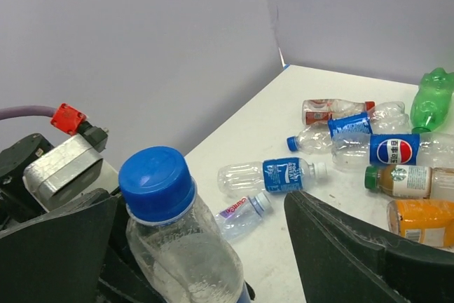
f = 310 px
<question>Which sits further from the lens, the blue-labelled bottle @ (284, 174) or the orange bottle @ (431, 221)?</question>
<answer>blue-labelled bottle</answer>
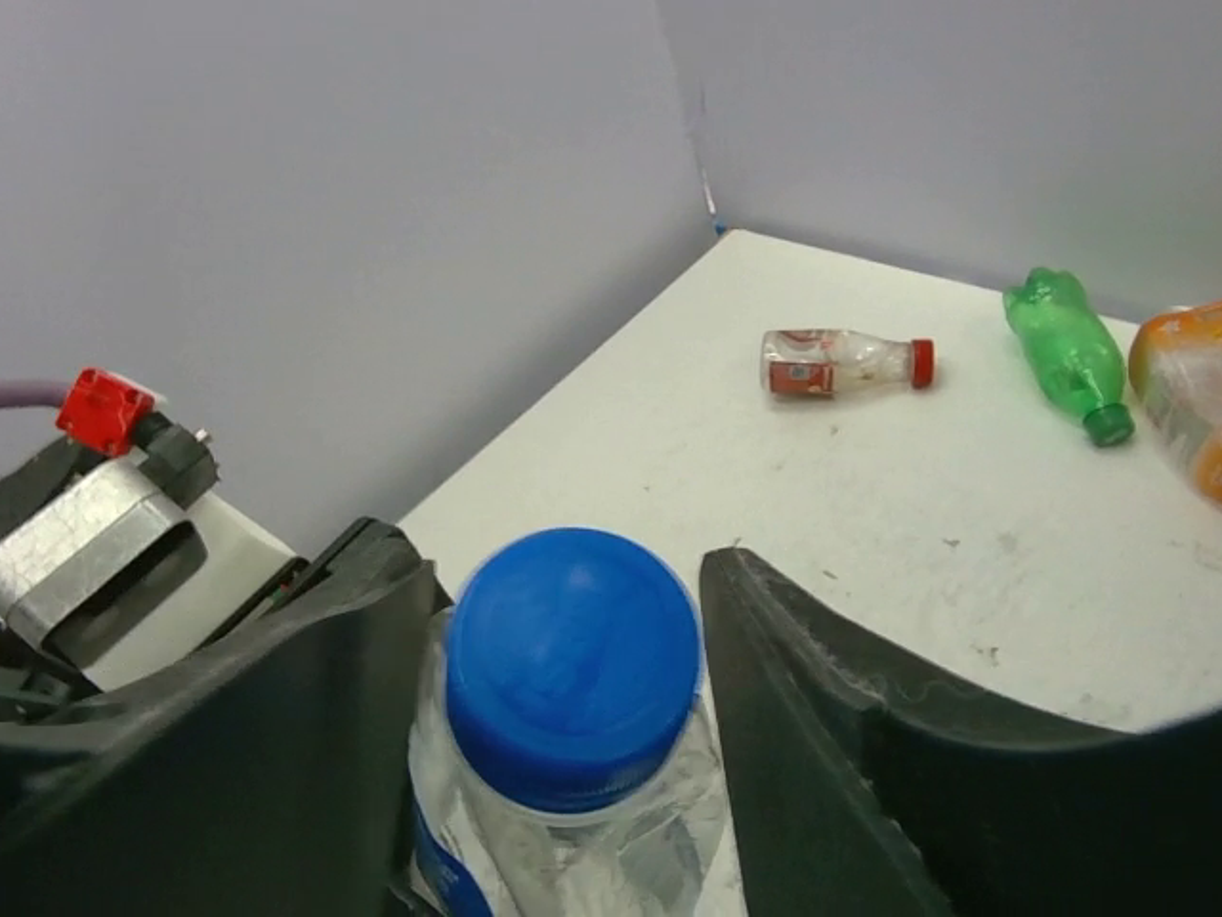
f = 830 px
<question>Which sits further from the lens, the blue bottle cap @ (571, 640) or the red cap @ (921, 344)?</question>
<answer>red cap</answer>
